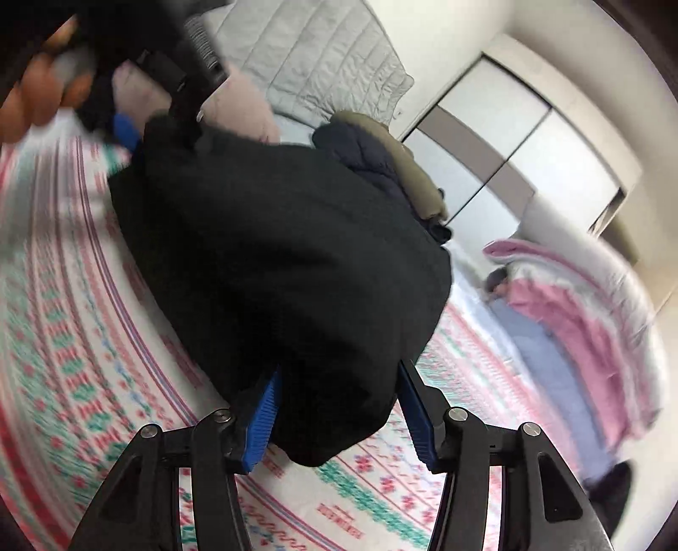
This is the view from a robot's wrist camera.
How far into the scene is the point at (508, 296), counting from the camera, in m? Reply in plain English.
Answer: Measured from the camera, the point at (508, 296) is 0.548 m away.
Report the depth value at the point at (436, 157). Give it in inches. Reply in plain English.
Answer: The distance between the lens and the point at (436, 157) is 69.7 in.
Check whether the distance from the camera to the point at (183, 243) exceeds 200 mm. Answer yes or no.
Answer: no
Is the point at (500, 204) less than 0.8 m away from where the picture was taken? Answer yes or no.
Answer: no
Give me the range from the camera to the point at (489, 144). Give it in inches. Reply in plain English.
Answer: From where the picture was taken, the point at (489, 144) is about 61.1 in away.
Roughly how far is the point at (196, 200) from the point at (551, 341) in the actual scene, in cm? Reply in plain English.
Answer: The distance separating the point at (196, 200) and the point at (551, 341) is roughly 77.0 cm.
